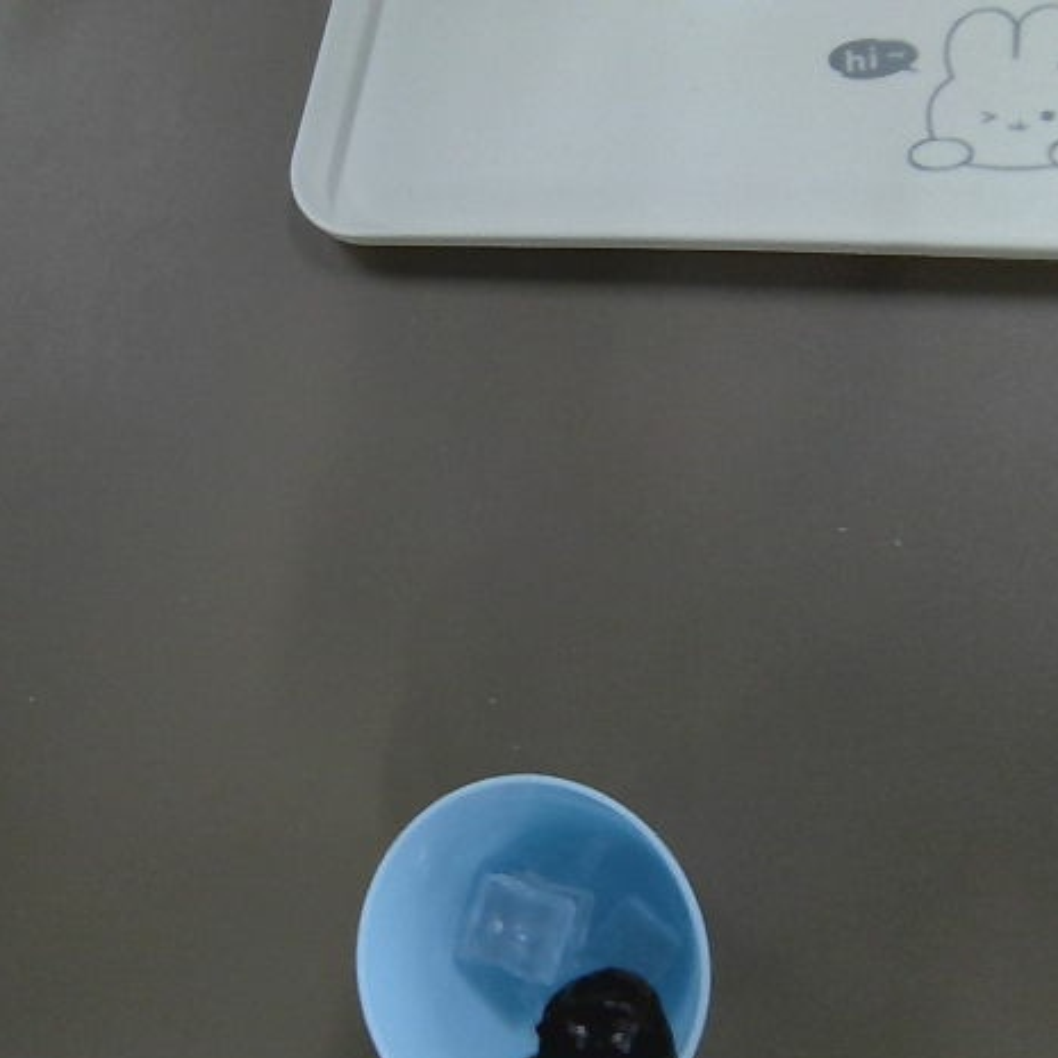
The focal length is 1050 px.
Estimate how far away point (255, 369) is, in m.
0.387
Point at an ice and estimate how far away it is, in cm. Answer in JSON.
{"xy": [526, 922], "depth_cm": 28.2}
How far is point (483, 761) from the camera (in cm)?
32.3
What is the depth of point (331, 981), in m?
0.316
